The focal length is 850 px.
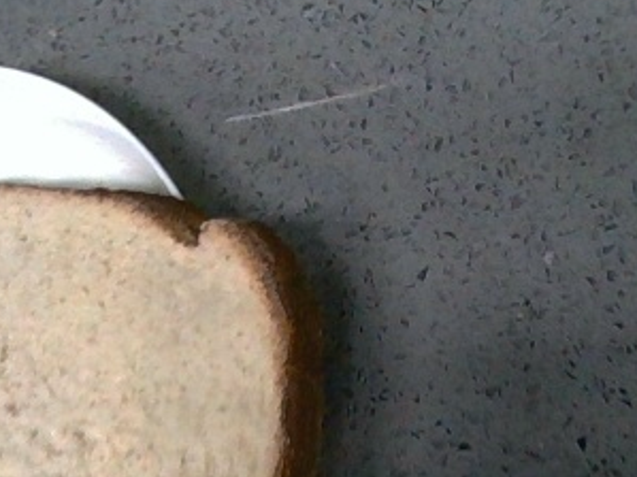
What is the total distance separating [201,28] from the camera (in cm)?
23.4

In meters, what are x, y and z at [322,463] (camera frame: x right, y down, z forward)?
(0.001, 0.053, 0.195)

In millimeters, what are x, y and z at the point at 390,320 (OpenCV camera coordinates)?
(17, 19, 198)

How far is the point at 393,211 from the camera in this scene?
0.669 feet

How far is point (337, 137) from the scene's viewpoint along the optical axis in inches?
8.41

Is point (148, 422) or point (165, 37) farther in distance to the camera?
point (165, 37)

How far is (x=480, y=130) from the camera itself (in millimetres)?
202

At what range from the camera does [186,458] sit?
0.562 feet

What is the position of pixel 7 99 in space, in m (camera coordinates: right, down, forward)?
(-0.080, -0.035, 0.228)

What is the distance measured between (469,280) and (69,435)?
0.097 m

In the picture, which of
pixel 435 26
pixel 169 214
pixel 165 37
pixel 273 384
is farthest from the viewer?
pixel 165 37

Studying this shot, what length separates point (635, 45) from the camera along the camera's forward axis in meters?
0.195

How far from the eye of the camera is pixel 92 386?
0.616ft

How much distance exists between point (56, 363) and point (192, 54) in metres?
0.090

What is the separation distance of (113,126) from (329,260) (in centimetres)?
6.1

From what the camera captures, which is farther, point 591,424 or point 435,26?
point 435,26

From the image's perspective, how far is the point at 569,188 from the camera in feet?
0.628

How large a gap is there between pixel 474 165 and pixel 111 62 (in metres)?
0.106

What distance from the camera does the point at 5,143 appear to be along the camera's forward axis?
0.763 ft

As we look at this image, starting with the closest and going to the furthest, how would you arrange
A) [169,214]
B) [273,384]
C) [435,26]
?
[273,384], [169,214], [435,26]

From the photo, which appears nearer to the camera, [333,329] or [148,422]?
[148,422]

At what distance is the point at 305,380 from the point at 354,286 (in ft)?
0.135

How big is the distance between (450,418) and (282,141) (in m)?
0.081
